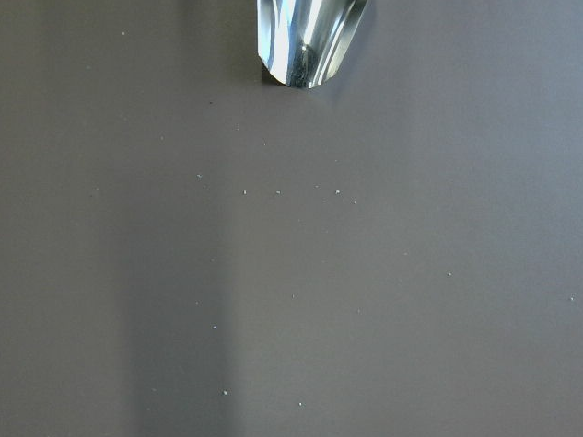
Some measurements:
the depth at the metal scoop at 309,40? 355 millimetres
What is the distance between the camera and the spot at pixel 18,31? 373 millimetres
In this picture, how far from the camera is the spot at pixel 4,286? 374 millimetres
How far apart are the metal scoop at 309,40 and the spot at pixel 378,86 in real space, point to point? 72 millimetres
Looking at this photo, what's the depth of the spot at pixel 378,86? 372 millimetres
